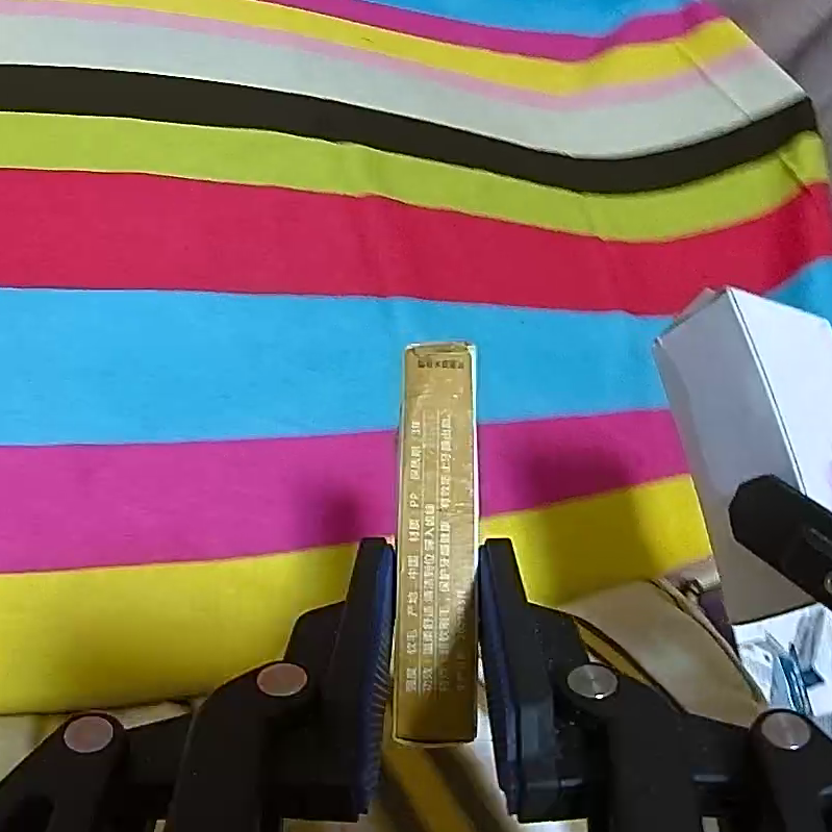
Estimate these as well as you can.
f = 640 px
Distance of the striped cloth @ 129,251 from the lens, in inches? 9.3 in.
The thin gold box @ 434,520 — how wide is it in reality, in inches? 0.6 in.
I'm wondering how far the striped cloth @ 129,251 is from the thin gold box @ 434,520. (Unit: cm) 18.7 cm.
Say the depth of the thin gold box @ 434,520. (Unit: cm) 12.1 cm.
